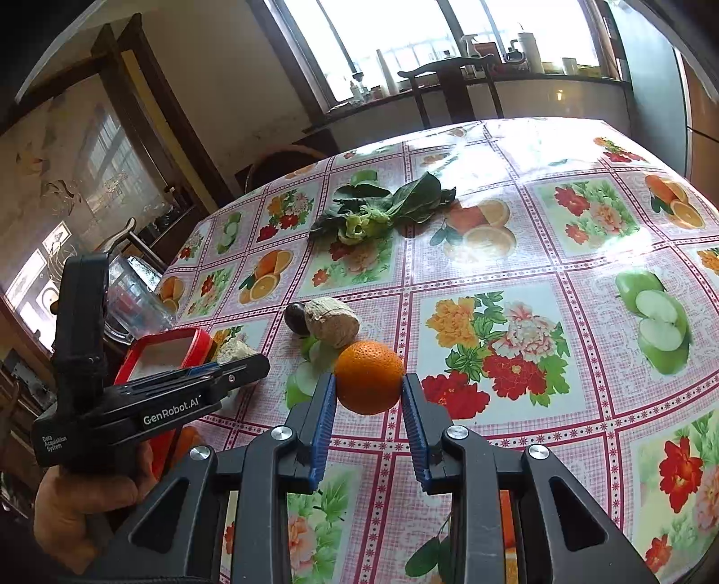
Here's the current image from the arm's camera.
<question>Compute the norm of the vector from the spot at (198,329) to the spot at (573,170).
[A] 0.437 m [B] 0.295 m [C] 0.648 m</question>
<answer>[A]</answer>
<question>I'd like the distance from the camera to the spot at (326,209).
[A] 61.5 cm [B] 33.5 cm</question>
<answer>[B]</answer>
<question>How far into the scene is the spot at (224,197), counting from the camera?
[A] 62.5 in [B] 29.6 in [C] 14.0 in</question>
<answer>[A]</answer>
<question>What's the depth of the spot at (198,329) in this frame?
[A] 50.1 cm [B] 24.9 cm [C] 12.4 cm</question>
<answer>[B]</answer>
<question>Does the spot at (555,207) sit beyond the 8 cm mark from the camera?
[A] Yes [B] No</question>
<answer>[A]</answer>
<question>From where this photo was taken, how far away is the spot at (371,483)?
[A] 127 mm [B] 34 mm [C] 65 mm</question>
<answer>[A]</answer>
